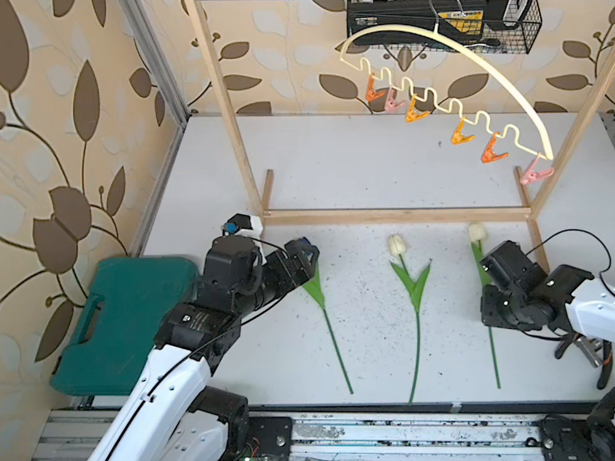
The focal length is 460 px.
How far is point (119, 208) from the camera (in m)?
0.995
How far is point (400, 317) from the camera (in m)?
0.892
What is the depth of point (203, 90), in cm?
121.4
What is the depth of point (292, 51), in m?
1.104
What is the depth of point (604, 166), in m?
1.131
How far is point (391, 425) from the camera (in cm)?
78.4
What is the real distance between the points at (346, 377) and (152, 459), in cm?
40.4
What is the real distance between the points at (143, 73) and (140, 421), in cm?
84.1
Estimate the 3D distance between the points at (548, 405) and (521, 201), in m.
0.415
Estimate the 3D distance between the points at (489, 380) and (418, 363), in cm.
12.8
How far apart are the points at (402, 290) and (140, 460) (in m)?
0.557
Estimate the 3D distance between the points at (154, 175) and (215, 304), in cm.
67.1
